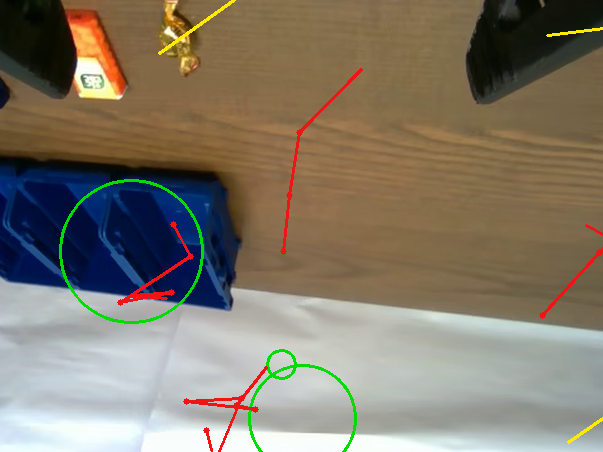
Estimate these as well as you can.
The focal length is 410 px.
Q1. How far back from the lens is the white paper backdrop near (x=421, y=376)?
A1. The camera is separated from the white paper backdrop near (x=421, y=376) by 55cm.

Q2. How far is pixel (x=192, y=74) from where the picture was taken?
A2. Pixel (x=192, y=74) lies at roughly 30cm from the camera.

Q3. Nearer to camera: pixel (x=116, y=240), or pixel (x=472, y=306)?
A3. Checking pixel (x=116, y=240) against pixel (x=472, y=306), the one with less depth is pixel (x=116, y=240).

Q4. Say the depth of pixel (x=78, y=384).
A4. The z-distance from the camera to pixel (x=78, y=384) is 54cm.

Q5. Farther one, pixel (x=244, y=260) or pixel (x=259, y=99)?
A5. Of the two, pixel (x=244, y=260) and pixel (x=259, y=99), the farther is pixel (x=244, y=260).

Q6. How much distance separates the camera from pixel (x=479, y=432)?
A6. In this image, the depth of pixel (x=479, y=432) is roughly 52cm.

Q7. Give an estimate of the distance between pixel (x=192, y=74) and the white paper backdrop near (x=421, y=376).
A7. Between pixel (x=192, y=74) and the white paper backdrop near (x=421, y=376), the distance is 47cm.

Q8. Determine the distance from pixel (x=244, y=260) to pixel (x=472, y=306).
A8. Pixel (x=244, y=260) and pixel (x=472, y=306) are 32cm apart.

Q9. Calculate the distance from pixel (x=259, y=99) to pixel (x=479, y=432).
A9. The estimated distance from pixel (x=479, y=432) to pixel (x=259, y=99) is 48cm.

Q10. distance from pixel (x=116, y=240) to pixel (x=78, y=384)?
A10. The Euclidean distance from pixel (x=116, y=240) to pixel (x=78, y=384) measures 29cm.

